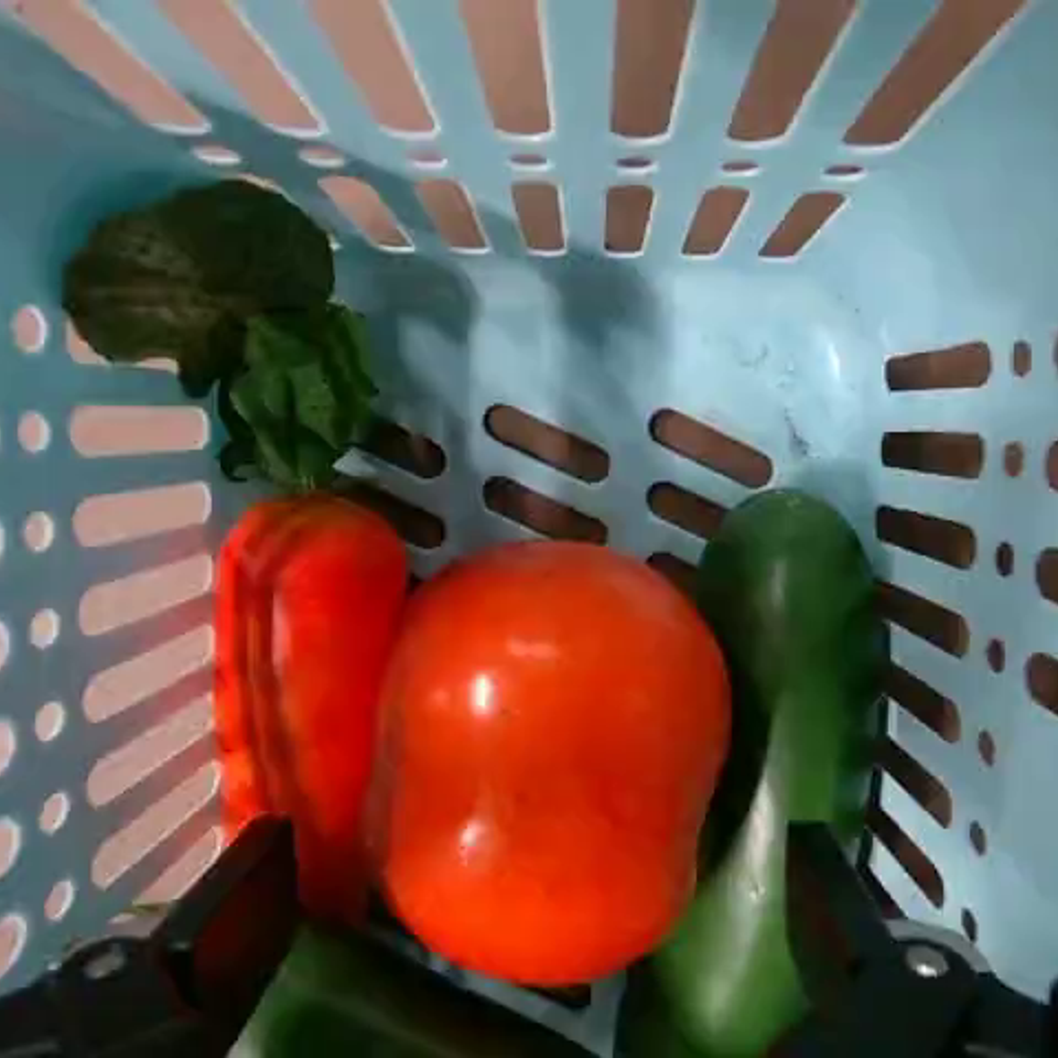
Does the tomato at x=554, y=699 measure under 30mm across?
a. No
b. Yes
a
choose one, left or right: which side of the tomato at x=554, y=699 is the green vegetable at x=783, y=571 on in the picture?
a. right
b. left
a
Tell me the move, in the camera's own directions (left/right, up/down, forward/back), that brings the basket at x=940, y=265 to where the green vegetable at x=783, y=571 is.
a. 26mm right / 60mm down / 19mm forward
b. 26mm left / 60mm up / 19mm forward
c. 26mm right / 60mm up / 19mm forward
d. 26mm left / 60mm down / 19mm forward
d
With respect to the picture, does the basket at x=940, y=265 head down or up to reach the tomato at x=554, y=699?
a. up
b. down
b
